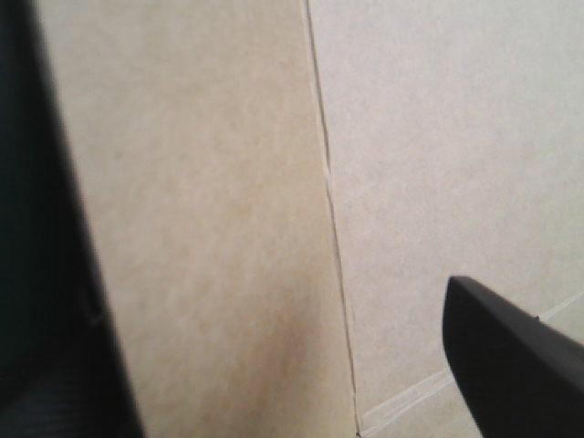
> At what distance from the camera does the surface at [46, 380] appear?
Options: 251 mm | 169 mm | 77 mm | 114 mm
77 mm
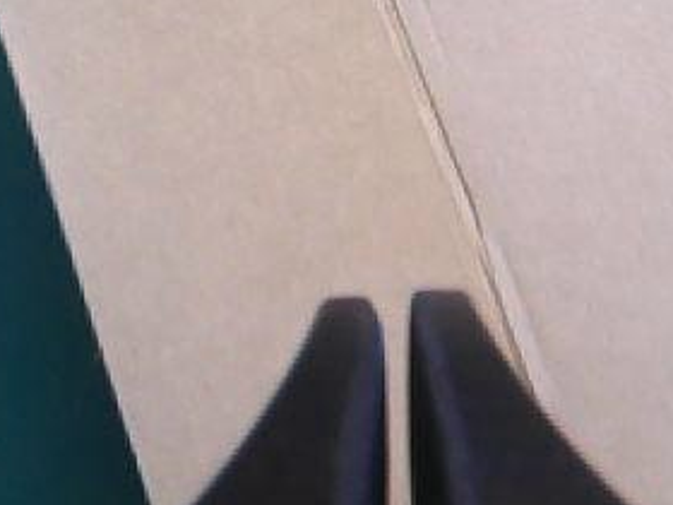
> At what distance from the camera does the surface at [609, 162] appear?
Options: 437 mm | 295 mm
295 mm
